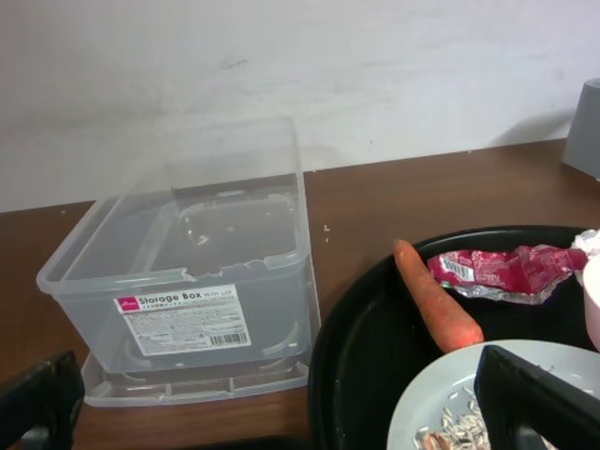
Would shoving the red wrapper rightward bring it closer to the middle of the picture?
no

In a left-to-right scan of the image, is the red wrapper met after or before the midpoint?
after

